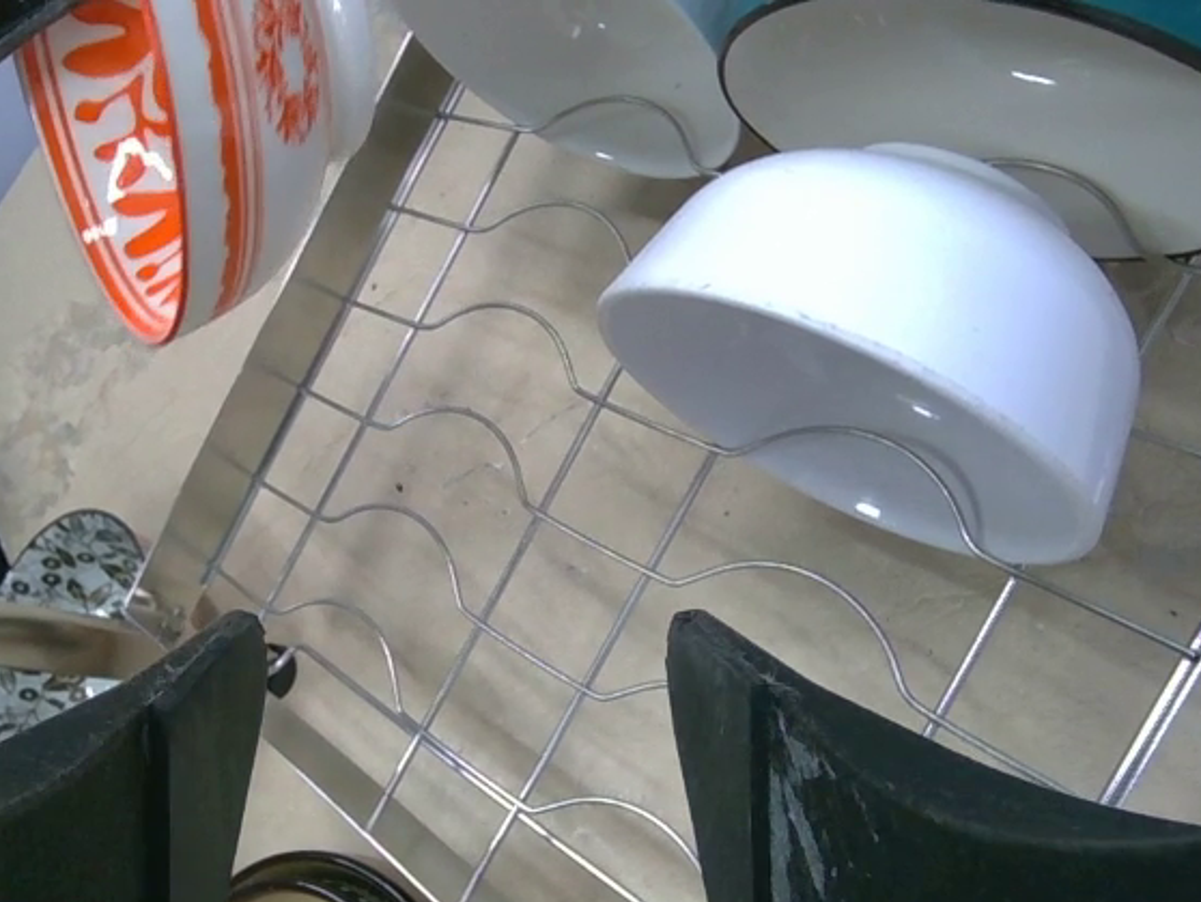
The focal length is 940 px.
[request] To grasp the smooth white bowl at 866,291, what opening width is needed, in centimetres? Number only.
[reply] 5.8
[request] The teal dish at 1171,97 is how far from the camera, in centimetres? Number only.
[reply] 17.6
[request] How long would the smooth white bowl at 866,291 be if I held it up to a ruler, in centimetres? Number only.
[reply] 10.4
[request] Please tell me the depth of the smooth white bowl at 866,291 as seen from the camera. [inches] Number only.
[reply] 7.0
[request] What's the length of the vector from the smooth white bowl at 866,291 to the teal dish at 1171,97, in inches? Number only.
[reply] 2.7
